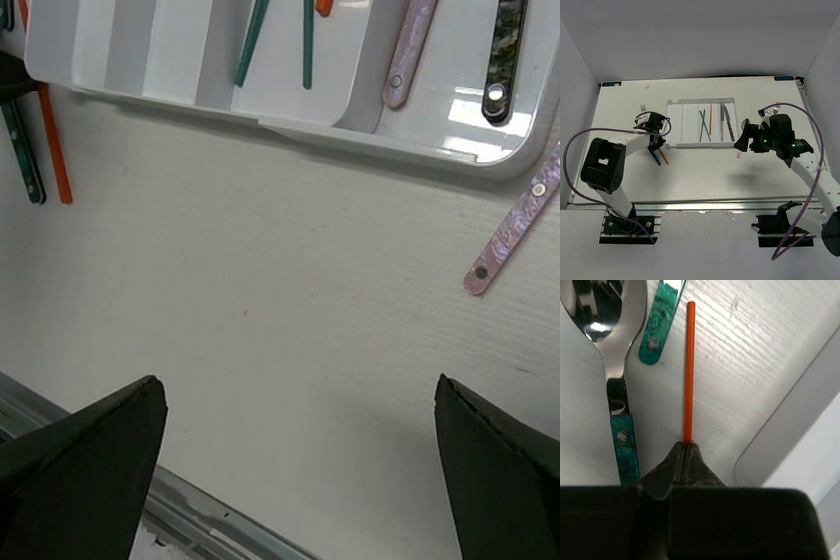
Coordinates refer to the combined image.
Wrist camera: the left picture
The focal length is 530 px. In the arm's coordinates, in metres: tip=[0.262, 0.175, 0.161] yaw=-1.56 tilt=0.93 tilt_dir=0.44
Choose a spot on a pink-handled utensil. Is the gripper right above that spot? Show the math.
Pink-handled utensil: pixel (551, 187)
Where the gripper would land: (445, 345)
Error right in the image ≈ 0.050 m
Error up in the image ≈ 0.076 m
Image right, in the arm's axes = (cos(yaw), sin(yaw)) = (cos(-1.56), sin(-1.56)) = (0.011, -1.000)
Image up, in the arm's axes = (-sin(yaw), cos(yaw)) = (1.000, 0.011)
Move = error right × image right + error up × image up = 0.050 × (0.011, -1.000) + 0.076 × (1.000, 0.011) = (0.077, -0.049) m
New position = tip + move = (0.262, 0.175) + (0.077, -0.049) = (0.339, 0.126) m
Distance to move = √(0.077² + (-0.049)²) = 0.091 m
Lined up (within 0.02 m)? 0.091 ≥ 0.02, so no
